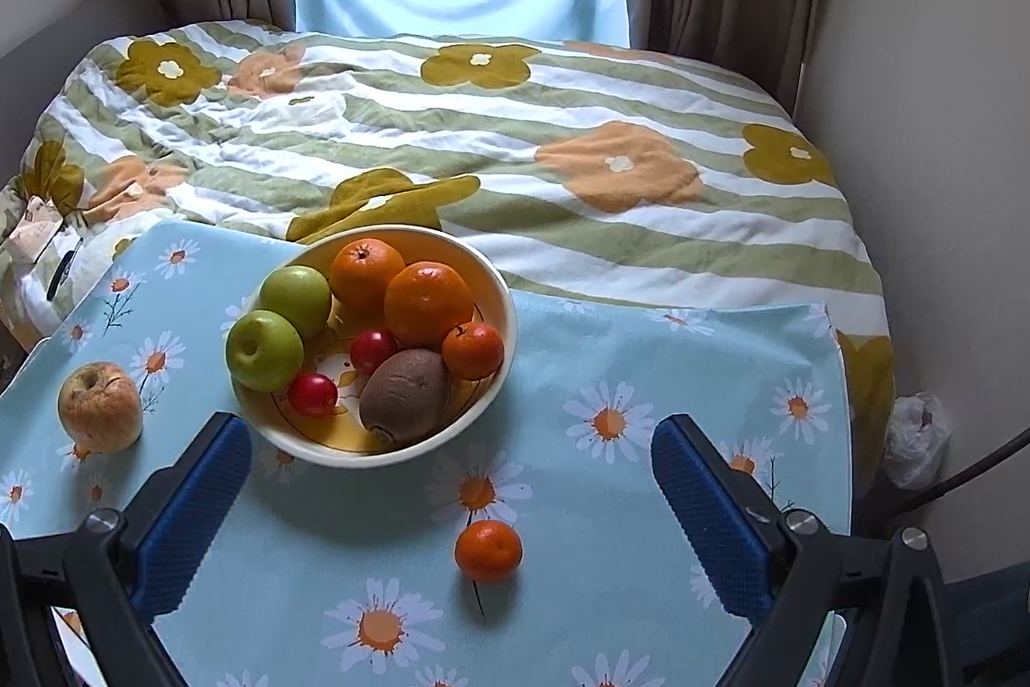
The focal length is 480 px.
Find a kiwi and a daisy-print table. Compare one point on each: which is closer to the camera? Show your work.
Kiwi: pixel (406, 395), depth ~ 27.2 cm
Daisy-print table: pixel (641, 531), depth ~ 24.1 cm
Depths: 24.1 < 27.2
Closer to the camera: daisy-print table
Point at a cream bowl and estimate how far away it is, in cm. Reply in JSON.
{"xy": [499, 368], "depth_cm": 28.9}
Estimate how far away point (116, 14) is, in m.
1.090
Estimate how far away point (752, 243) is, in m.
0.602
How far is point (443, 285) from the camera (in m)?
0.310
